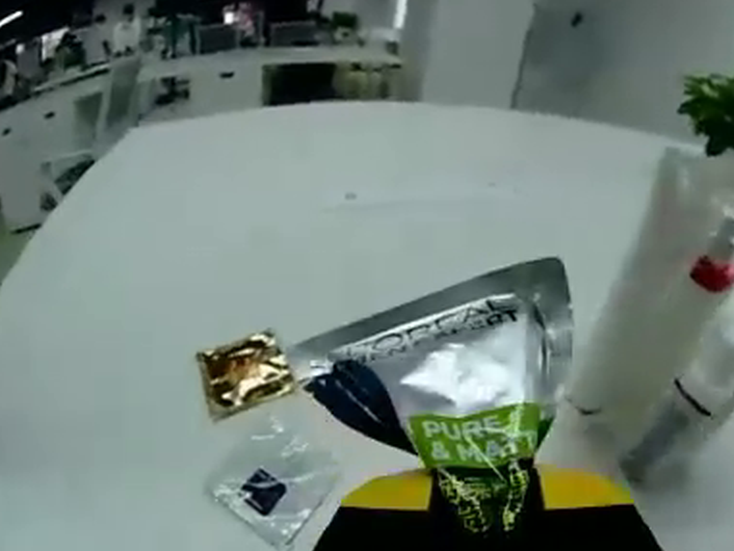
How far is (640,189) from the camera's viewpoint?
0.619 metres

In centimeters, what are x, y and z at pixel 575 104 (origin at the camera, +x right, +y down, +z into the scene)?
(149.2, -132.9, 259.8)

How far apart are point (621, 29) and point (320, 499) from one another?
307.4cm

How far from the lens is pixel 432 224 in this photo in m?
0.449

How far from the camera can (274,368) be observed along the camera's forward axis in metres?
0.276

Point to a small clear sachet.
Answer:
(264, 484)

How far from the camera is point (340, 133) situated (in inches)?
29.15

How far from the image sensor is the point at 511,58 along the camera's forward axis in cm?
247.9

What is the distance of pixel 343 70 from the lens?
116.97 inches

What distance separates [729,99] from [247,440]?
3.436 feet

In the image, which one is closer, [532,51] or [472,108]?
[472,108]

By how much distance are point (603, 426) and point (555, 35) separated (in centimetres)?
336.7

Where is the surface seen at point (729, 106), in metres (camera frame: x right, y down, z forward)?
(0.760, -0.402, 0.574)

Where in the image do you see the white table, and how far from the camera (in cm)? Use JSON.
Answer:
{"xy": [297, 209], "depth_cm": 47.6}

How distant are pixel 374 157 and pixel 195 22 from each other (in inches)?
165.88

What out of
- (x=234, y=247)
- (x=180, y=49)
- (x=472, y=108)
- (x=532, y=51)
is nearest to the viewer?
(x=234, y=247)

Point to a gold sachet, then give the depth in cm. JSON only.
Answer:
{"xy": [243, 376], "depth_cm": 27.0}

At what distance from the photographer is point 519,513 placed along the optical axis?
3.22 inches

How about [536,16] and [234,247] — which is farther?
[536,16]

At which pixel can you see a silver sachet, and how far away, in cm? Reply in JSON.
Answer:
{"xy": [459, 367], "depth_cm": 10.6}

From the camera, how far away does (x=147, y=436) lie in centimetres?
22.5
